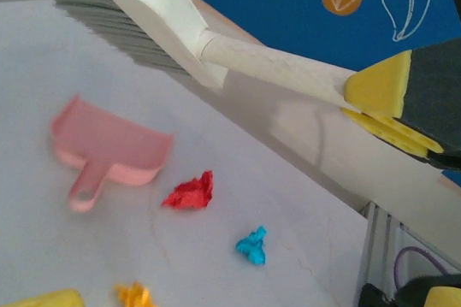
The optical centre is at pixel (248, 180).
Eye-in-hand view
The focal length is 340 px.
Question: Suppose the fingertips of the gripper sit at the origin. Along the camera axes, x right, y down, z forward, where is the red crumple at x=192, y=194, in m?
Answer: (-0.071, -0.018, 0.318)

